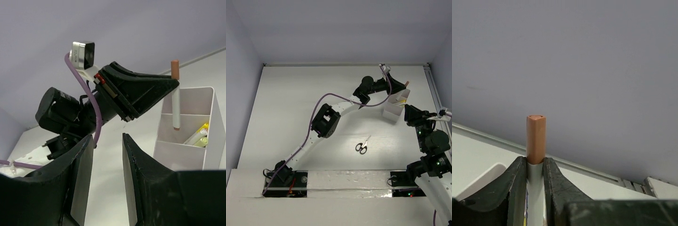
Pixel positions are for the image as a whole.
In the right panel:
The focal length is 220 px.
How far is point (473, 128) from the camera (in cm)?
49.0
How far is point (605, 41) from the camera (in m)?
0.39
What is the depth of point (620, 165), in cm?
54.4
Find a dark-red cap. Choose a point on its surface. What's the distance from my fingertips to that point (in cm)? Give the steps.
Where the fingertips would meet: pixel (534, 161), depth ≈ 14.9 cm
Dark-red cap: pixel (536, 137), depth ≈ 12.6 cm
Forward = object depth − fingertip depth = 12.6 − 14.9 = -2.3 cm
Right of the fingertips ≈ 0.2 cm
Down from the fingertips ≈ -1.6 cm
Distance = √(forward² + right² + down²) = √((-2.3)² + 0.2² + (-1.6)²) = 2.8 cm
